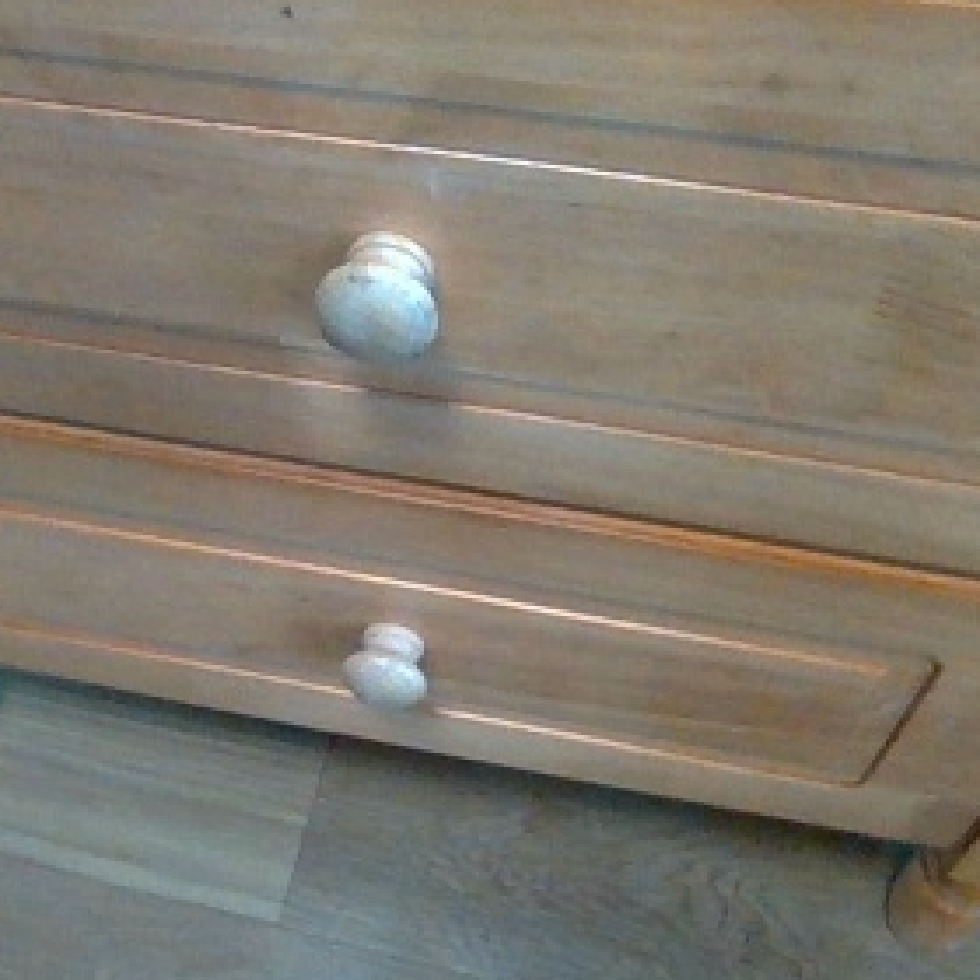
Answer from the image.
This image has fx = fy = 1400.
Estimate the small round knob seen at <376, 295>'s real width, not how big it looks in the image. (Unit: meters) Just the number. 0.024
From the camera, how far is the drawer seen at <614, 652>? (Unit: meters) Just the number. 0.398
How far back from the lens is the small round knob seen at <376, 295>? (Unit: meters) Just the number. 0.274
